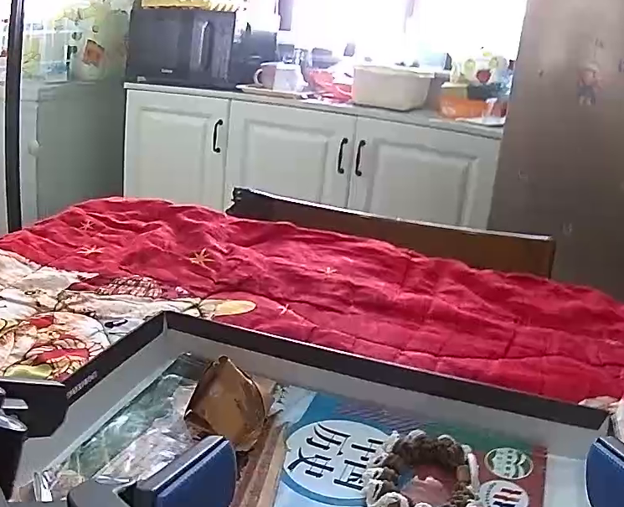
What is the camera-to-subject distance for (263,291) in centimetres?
58.4

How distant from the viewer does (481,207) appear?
1.789 metres

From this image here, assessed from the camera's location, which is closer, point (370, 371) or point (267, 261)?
point (370, 371)

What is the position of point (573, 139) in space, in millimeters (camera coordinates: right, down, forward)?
(588, -269, 1322)

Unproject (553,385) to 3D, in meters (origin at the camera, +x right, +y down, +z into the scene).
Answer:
(0.185, 0.102, 0.450)

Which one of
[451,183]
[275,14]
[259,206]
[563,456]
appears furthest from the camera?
[275,14]

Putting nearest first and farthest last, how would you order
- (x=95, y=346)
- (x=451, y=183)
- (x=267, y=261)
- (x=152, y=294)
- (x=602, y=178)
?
1. (x=95, y=346)
2. (x=152, y=294)
3. (x=267, y=261)
4. (x=602, y=178)
5. (x=451, y=183)

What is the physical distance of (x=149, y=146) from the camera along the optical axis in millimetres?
2196

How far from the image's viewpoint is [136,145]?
2221 mm

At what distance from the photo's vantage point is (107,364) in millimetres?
382

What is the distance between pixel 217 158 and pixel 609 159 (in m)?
1.275

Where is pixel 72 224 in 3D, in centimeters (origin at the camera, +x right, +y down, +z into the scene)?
(-28.6, -3.7, 70.5)

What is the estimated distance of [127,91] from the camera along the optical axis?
2.178 metres

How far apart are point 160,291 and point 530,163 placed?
1066mm

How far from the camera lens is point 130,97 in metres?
2.180

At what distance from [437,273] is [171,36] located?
1.745 meters

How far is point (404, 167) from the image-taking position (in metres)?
1.857

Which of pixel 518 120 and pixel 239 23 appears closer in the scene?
pixel 518 120

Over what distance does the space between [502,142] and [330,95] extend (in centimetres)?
76.2

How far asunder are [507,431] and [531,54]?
1156mm

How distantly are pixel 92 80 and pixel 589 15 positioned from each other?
68.61 inches

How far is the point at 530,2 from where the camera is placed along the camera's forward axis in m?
1.272

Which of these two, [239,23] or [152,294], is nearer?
[152,294]
